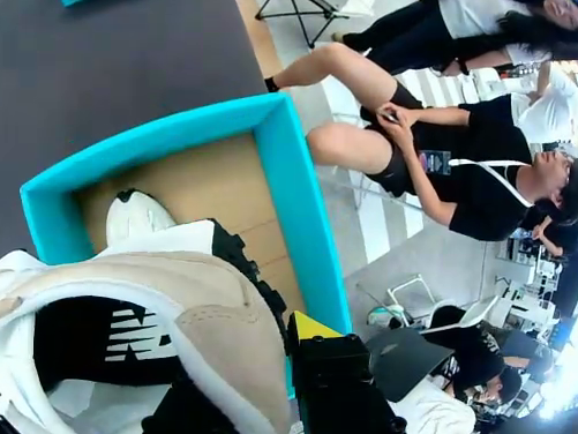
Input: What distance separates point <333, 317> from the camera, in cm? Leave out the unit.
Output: 31.4
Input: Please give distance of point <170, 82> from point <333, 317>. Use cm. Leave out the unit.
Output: 42.3
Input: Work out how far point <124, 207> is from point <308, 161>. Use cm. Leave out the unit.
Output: 21.6
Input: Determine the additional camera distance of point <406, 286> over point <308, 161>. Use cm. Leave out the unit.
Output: 151.3
